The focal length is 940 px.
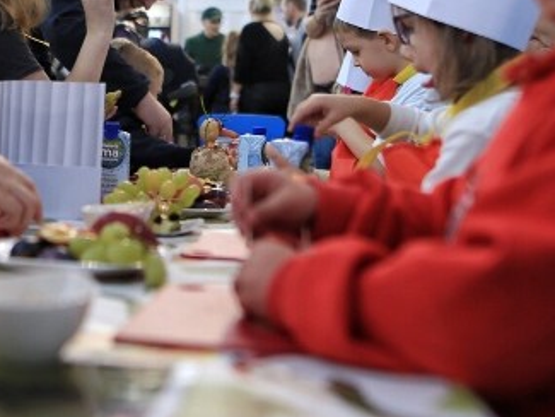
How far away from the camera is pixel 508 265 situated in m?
0.65

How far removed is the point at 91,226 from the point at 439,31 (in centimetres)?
75

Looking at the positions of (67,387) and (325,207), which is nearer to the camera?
(67,387)

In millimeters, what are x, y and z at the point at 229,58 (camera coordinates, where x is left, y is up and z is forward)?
(393, 1231, 7753)

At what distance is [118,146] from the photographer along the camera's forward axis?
1947 mm

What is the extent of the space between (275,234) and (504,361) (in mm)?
427

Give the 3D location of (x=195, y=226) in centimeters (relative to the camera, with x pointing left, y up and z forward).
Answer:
(13, -3, 153)

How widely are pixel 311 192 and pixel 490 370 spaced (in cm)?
41

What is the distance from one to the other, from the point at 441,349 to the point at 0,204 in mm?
590

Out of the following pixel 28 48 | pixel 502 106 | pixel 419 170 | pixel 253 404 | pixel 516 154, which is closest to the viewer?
pixel 253 404

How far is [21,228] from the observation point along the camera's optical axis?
1.14m

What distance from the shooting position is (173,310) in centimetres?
85

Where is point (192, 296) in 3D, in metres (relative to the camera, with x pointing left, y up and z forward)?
(0.08, -0.08, 0.91)

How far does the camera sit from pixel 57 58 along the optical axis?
3.13m

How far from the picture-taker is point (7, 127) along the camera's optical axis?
156cm

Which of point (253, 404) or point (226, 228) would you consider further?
point (226, 228)

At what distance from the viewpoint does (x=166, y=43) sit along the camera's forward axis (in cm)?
508

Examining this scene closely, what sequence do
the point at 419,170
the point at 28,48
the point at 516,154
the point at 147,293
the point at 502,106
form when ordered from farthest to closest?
the point at 28,48 → the point at 419,170 → the point at 502,106 → the point at 147,293 → the point at 516,154

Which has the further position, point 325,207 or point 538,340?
point 325,207

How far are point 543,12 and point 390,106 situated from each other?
1.18 meters

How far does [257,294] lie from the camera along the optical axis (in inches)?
31.5

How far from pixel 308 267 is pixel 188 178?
0.98m

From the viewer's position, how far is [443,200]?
1.13m
